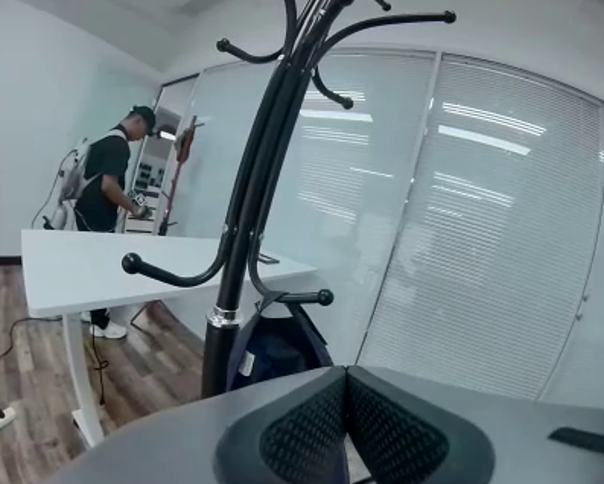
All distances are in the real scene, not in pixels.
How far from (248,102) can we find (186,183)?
874 millimetres

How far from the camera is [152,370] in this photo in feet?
4.329

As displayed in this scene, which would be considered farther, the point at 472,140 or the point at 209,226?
the point at 209,226

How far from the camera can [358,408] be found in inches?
3.31

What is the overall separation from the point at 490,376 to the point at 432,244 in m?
0.788

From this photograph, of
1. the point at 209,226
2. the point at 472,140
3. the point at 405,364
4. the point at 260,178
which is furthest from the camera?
the point at 209,226

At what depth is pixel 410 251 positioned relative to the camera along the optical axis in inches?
42.56

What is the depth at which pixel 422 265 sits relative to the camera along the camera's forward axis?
1.048 meters

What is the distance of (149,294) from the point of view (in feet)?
1.599

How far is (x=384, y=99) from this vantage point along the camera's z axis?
3.832 ft

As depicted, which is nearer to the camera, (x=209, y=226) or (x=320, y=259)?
(x=320, y=259)

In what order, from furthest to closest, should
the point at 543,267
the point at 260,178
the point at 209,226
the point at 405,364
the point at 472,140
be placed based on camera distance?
the point at 209,226, the point at 405,364, the point at 472,140, the point at 543,267, the point at 260,178

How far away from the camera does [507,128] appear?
828mm

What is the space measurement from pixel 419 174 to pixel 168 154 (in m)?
2.527

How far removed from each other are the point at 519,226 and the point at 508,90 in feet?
2.518

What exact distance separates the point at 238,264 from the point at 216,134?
191.0 cm

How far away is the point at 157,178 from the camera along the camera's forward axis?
8.072 ft

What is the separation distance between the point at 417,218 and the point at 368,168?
388 mm

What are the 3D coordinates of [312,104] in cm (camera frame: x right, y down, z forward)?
(4.4, -90.5, 140.1)

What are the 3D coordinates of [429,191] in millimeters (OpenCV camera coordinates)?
(639, -270, 1037)

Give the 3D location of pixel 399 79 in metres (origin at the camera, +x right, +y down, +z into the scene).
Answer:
(0.533, -0.974, 1.124)

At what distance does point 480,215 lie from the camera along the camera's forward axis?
0.906 meters

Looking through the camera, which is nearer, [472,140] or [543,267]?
[543,267]
